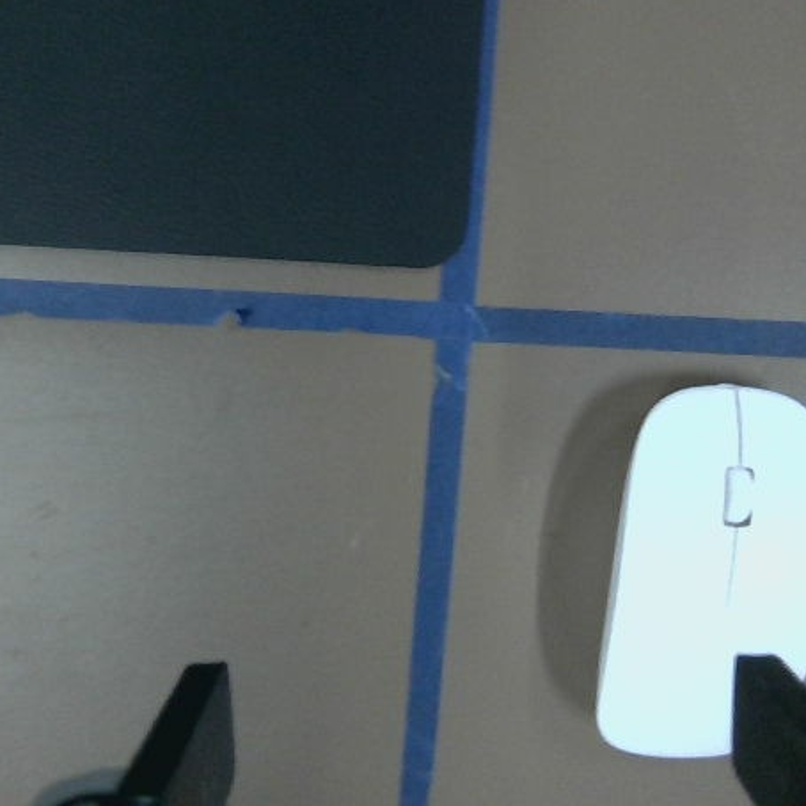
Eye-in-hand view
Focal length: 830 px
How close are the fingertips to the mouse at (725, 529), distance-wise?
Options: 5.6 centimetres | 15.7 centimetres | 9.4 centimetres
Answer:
9.4 centimetres
